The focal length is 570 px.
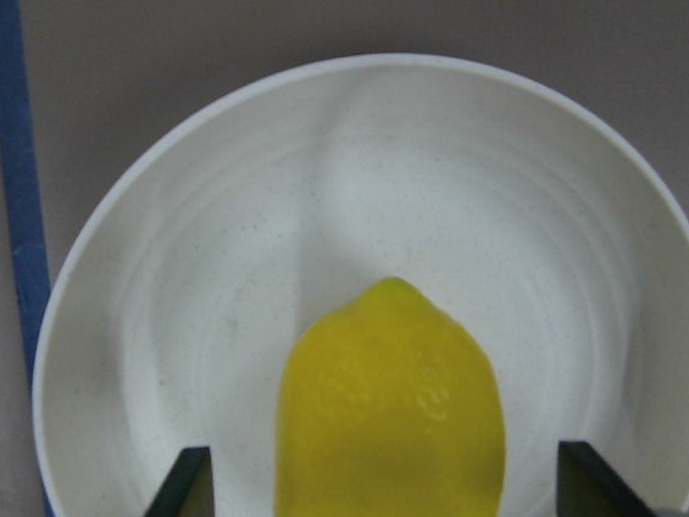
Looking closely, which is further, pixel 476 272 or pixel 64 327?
pixel 476 272

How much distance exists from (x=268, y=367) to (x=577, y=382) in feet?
0.33

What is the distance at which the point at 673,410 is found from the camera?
0.18 meters

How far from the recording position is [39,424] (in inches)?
5.89

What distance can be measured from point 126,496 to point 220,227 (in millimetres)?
86

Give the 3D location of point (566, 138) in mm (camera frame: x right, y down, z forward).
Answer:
(62, -34, 158)

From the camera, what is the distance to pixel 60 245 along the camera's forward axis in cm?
17.0

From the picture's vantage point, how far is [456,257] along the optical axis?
0.18 m

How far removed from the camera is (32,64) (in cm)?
16.0

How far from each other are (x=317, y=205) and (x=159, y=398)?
0.08 meters

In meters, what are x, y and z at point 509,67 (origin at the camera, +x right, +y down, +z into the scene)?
(0.050, -0.058, 0.173)

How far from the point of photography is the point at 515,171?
0.554 ft

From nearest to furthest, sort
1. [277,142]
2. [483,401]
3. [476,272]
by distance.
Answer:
[483,401] < [277,142] < [476,272]

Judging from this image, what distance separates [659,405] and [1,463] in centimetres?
21.1

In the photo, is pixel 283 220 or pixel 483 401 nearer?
pixel 483 401

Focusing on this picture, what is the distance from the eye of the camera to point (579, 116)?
0.15 metres

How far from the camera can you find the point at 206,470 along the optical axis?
140mm

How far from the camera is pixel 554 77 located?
17.5 cm

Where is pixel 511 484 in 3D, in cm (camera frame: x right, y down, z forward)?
(5.7, 7.8, 19.6)

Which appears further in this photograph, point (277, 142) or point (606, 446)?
point (606, 446)

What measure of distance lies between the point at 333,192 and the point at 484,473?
0.09 metres

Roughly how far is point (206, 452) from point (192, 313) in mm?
45

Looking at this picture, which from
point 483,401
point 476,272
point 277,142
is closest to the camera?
point 483,401
